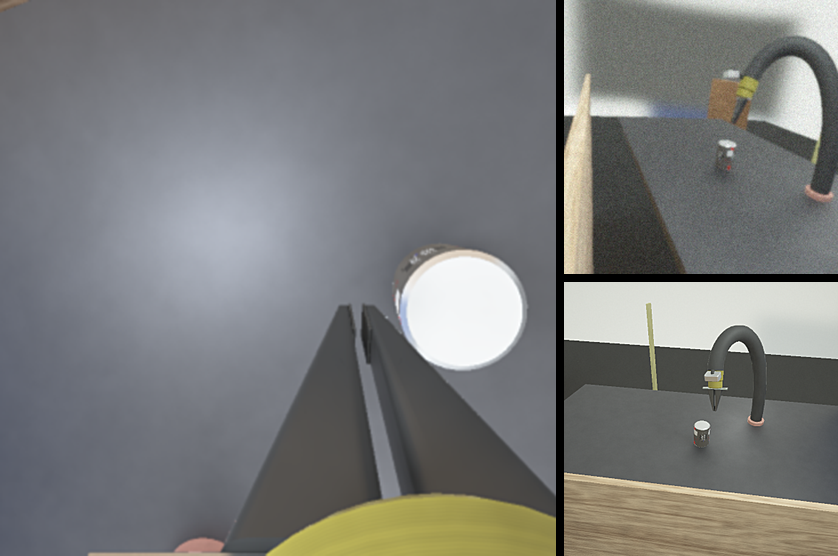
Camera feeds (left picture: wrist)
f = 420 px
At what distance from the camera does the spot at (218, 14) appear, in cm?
36.2 cm

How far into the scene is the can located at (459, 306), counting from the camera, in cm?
24.1 cm

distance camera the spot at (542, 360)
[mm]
334 mm

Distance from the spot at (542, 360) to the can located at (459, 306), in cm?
15.7 cm

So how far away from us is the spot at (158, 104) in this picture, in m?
0.384 m

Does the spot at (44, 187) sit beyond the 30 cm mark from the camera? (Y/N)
Y

